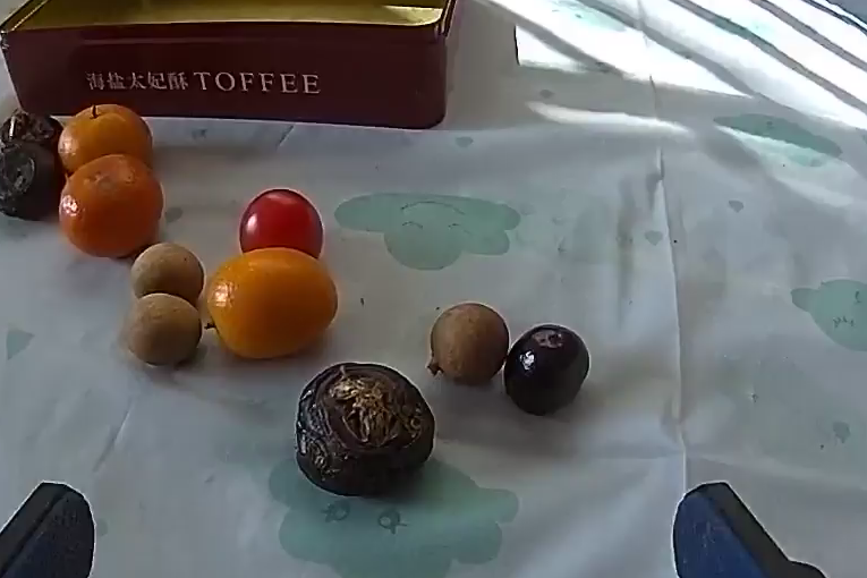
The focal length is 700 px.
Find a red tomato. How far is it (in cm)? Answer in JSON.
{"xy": [278, 221], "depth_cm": 23.6}
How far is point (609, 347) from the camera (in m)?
0.227
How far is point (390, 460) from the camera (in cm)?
18.3
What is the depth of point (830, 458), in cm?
19.1
